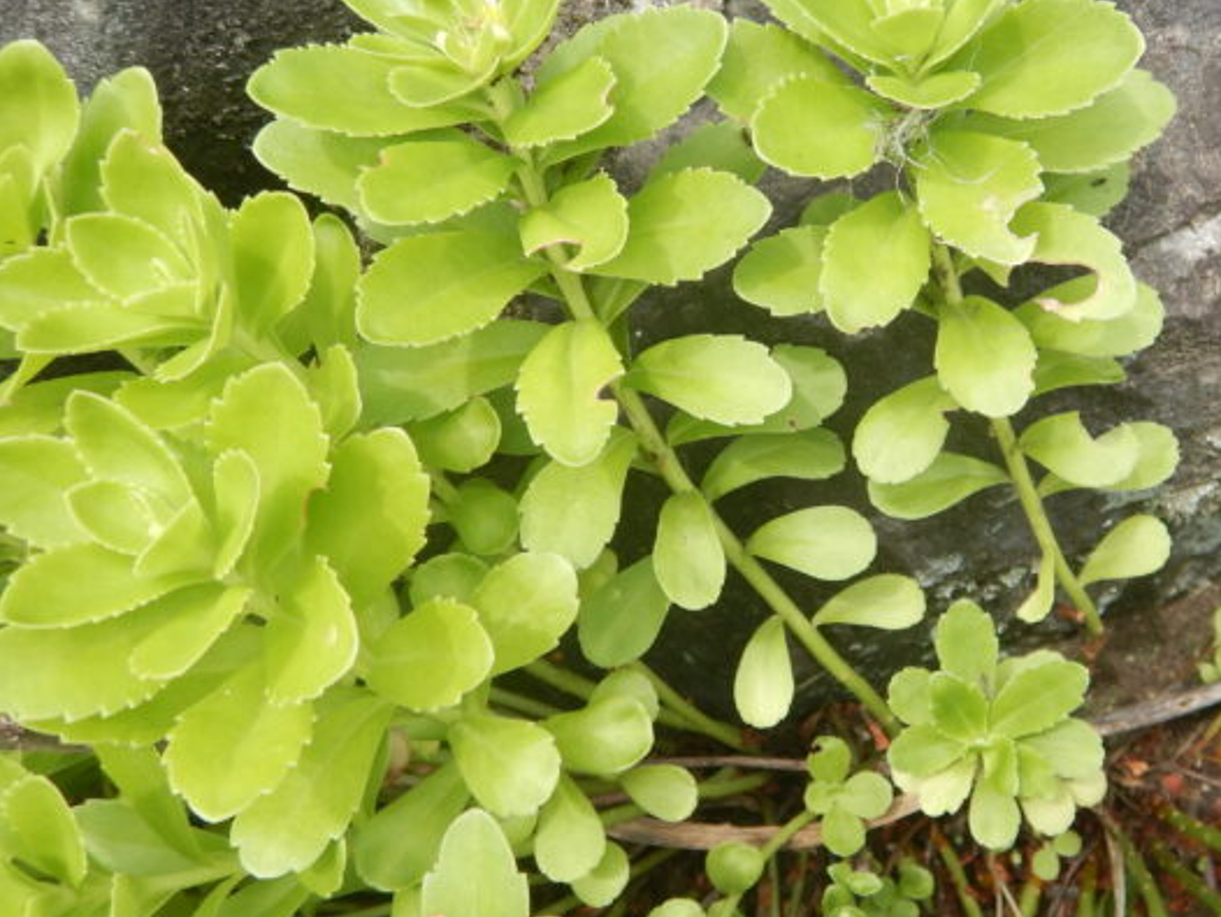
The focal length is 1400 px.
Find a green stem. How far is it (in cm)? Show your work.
Pixel: (723, 528)
Endpoints: (551, 268), (885, 727)
Apparent size = sqrt((885 - 551)^2 + (727 - 268)^2) = 568 px
True size: about 12.7 cm
Distance = focal length * true size / apparent size = 1400 * 12.7 / 568 = 31.3 cm
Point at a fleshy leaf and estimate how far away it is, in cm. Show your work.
Pixel: (569, 391)
Endpoints: (565, 463), (576, 323)
Apparent size = sqrt((576 - 565)^2 + (463 - 323)^2) = 140 px
True size: about 2.5 cm
Distance = focal length * true size / apparent size = 1400 * 2.5 / 140 = 25.0 cm
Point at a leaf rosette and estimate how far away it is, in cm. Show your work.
Pixel: (994, 734)
Endpoints: (934, 632), (1068, 825)
Apparent size = sqrt((1068 - 934)^2 + (825 - 632)^2) = 235 px
True size: about 5.1 cm
Distance = focal length * true size / apparent size = 1400 * 5.1 / 235 = 30.4 cm
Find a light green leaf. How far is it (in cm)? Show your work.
Pixel: (342, 94)
Endpoints: (254, 75), (465, 119)
Apparent size = sqrt((465 - 254)^2 + (119 - 75)^2) = 216 px
True size: about 3.7 cm
Distance = focal length * true size / apparent size = 1400 * 3.7 / 216 = 24.0 cm
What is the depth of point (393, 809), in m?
0.275
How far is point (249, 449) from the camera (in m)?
0.224
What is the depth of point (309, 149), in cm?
25.3
